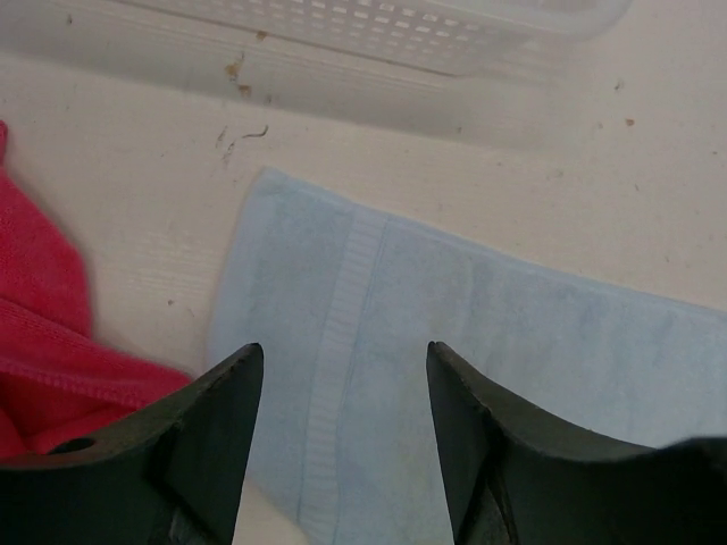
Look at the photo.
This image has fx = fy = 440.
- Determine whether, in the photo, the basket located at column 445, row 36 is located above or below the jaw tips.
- above
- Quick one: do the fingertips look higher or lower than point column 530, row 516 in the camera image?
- higher
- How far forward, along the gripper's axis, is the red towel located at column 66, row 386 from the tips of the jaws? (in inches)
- 0.6 in
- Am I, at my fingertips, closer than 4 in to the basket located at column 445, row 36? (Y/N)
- N
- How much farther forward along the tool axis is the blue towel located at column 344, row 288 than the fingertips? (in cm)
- 8.7 cm
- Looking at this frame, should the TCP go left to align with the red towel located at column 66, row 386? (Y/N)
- Y
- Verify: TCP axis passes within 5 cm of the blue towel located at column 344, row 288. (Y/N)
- N
